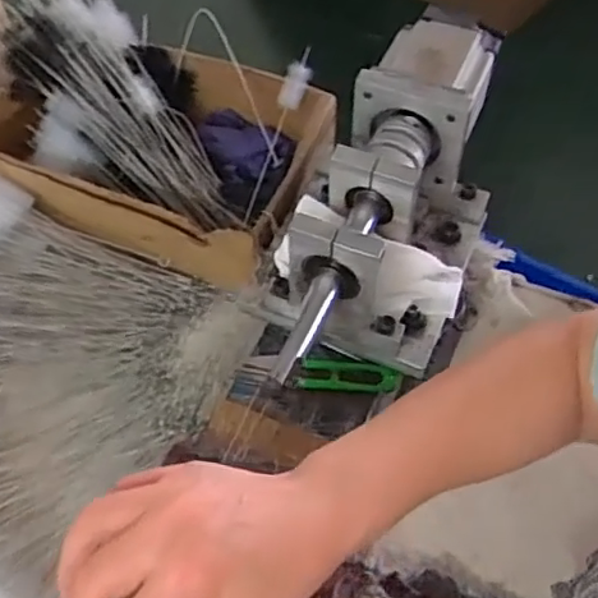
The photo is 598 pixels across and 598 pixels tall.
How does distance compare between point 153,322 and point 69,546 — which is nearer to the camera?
point 69,546

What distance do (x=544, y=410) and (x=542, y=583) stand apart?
0.148m

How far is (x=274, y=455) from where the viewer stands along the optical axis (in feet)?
1.637

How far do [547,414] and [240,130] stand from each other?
0.396 m

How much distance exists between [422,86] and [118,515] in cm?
35.4

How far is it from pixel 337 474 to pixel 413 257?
0.207 m

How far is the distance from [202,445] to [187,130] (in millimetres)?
307

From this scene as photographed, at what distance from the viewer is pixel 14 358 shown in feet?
1.865

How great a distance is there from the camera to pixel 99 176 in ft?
2.178

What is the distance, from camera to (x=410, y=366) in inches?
20.37

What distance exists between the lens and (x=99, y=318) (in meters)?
0.599

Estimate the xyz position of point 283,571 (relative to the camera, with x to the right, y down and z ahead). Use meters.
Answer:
(-0.007, 0.117, 0.319)

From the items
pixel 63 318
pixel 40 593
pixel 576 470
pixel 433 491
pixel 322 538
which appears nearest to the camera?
pixel 322 538

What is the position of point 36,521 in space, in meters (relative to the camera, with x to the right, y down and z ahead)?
(-0.173, 0.147, 0.494)

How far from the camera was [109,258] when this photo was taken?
618 millimetres

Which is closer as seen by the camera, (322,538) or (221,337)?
(322,538)

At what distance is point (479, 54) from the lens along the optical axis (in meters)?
0.561

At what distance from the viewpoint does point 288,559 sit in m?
0.322

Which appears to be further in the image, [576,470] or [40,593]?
[576,470]

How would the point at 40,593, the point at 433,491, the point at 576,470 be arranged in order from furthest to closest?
the point at 576,470
the point at 40,593
the point at 433,491

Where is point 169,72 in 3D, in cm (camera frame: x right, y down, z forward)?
(-12.6, -22.1, 70.7)

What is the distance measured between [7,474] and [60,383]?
83mm

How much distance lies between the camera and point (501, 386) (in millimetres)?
419
